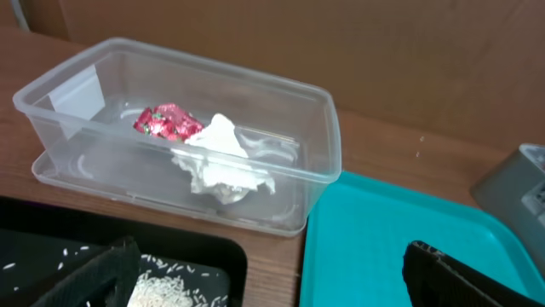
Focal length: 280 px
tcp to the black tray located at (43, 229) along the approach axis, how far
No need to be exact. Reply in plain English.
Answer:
Projected onto the approach axis, the distance from the fingertips to the black tray located at (43, 229) comes to 13 centimeters.
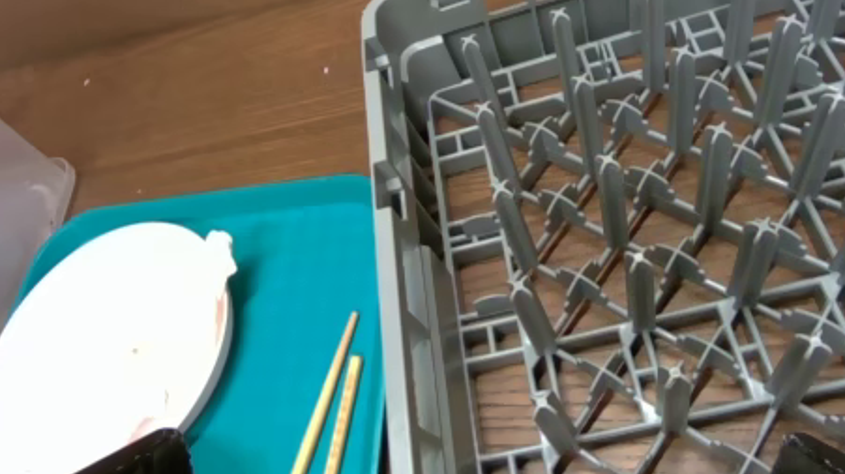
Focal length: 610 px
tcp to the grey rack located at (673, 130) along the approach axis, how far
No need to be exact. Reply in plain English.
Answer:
Projected onto the approach axis, the distance from the fingertips to the grey rack located at (673, 130) comes to 27 centimeters.
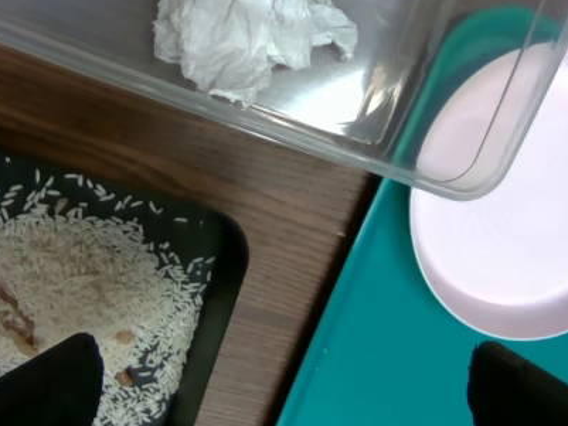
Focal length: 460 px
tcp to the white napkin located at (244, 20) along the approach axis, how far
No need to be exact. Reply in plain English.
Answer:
Projected onto the approach axis, the distance from the fingertips to the white napkin located at (244, 20) comes to 15 centimeters.
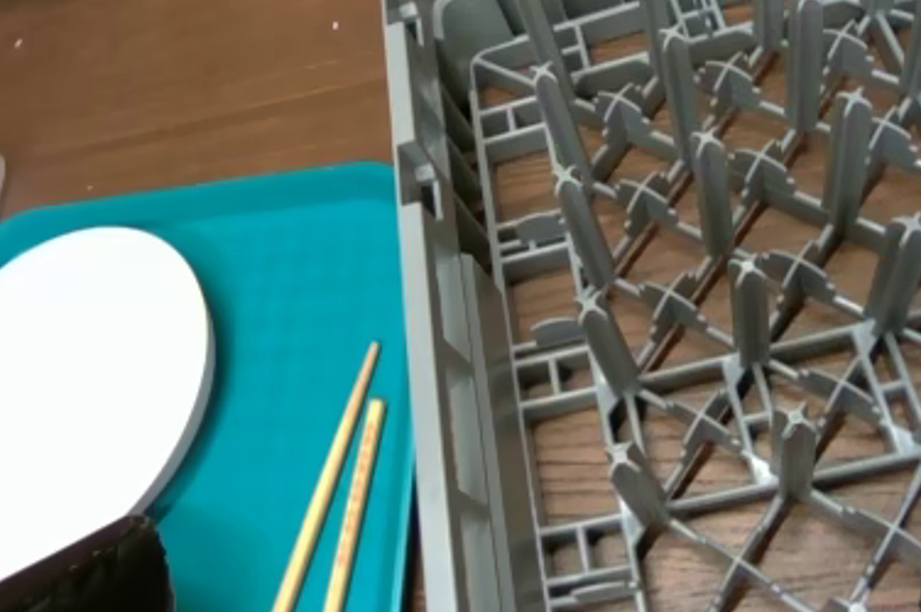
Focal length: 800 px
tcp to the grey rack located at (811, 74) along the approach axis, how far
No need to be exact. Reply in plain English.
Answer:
Projected onto the approach axis, the distance from the fingertips to the grey rack located at (811, 74) comes to 27 centimeters.
